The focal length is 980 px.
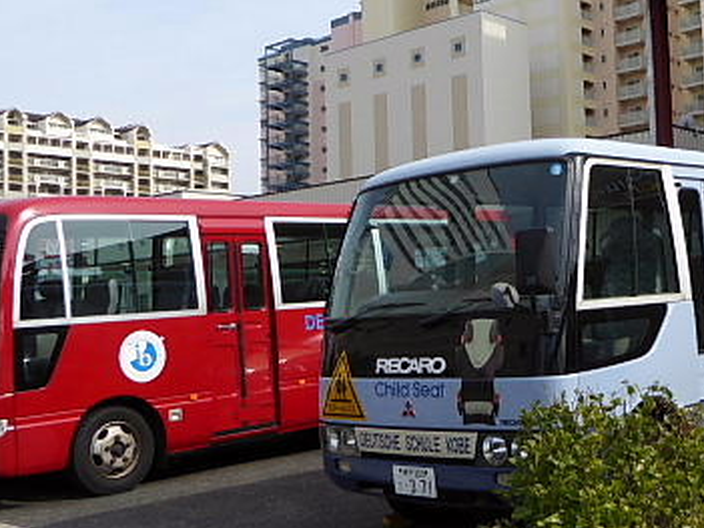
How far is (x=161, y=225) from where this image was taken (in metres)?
9.76

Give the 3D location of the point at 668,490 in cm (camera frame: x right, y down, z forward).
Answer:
(151, 108, 453)

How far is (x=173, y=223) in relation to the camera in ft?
32.3

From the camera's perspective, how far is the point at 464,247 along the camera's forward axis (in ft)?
20.0

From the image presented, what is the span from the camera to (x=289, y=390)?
414 inches

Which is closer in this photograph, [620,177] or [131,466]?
[620,177]

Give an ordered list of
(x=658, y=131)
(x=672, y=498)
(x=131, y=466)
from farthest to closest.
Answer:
(x=658, y=131) → (x=131, y=466) → (x=672, y=498)

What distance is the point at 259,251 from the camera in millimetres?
10536

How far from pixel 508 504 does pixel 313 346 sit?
561cm

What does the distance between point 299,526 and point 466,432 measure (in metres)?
2.24

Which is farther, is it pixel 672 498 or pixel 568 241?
pixel 568 241

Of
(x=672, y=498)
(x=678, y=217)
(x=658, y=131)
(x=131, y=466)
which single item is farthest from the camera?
(x=658, y=131)

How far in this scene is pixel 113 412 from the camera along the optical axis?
931cm

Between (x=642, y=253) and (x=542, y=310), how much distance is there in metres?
1.03

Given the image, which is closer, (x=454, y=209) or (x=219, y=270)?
(x=454, y=209)

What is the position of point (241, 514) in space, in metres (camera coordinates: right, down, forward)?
(-0.88, 2.03, 8.05)

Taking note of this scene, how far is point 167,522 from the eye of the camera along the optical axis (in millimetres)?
7957

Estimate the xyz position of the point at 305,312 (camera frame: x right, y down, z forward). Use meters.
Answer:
(-0.49, 0.53, 10.78)

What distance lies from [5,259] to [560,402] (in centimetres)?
550

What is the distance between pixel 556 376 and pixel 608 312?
2.00ft

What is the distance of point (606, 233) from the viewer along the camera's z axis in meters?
5.92

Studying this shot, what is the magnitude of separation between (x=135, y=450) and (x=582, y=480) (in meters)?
5.96

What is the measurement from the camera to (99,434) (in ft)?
30.2
